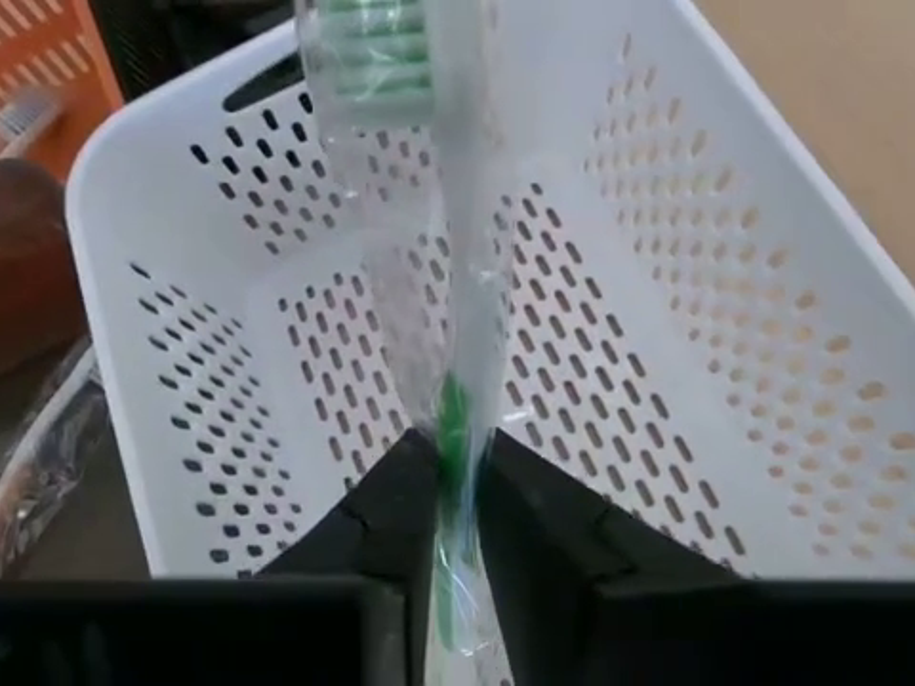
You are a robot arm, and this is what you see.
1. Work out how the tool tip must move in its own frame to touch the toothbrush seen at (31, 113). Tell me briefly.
Estimate: 0.158m left, 0.057m up and 0.171m forward.
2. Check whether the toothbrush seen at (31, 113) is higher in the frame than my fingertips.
Yep.
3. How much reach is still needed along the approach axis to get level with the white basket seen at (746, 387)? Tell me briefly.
Approx. 0.056m.
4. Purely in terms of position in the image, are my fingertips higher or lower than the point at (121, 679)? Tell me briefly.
The fingertips are higher in the image.
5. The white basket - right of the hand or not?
Yep.
